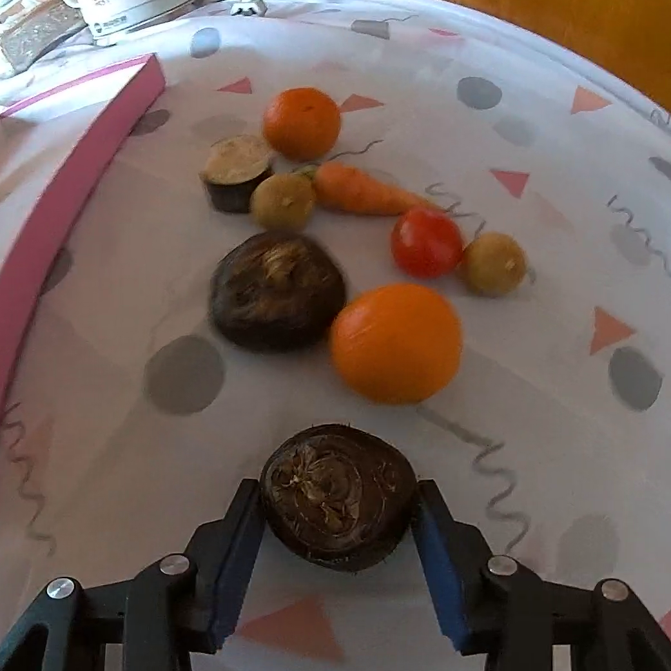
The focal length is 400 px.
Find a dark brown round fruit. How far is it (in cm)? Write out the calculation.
Location: (336, 490)
Opposite edges: (270, 457), (403, 534)
Size in pixels = √((403 − 270)² + (534 − 457)²) = 154 px
True size ≈ 4.3 cm
Depth = focal length × true size ÷ size in pixels = 400 × 4.3 ÷ 154 = 11.2 cm
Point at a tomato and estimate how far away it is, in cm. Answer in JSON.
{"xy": [426, 237], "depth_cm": 13.9}
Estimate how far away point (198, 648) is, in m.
0.061
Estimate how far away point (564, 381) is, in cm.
13.9
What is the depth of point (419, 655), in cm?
10.4
